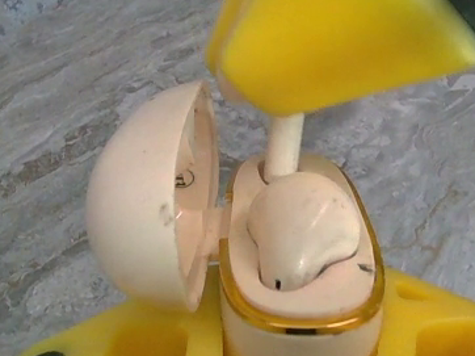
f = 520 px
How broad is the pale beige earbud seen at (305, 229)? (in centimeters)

1.5 centimeters.

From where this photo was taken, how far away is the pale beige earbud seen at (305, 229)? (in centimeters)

6.8 centimeters.

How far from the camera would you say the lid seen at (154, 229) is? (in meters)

0.064 meters.

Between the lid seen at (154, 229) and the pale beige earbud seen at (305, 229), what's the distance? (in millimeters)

19 millimeters.

